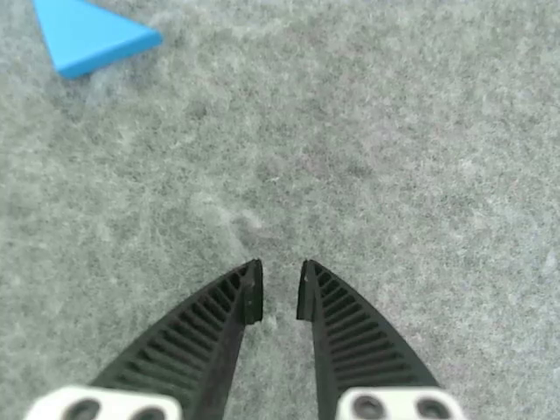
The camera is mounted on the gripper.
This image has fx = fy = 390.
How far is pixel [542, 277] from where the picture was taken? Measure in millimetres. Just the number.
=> 176
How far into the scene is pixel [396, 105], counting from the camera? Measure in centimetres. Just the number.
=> 17.1
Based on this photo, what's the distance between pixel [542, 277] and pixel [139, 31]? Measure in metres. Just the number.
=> 0.192
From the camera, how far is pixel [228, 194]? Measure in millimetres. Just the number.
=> 147
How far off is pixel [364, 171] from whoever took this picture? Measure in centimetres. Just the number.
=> 16.2
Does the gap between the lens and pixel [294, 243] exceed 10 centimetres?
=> yes
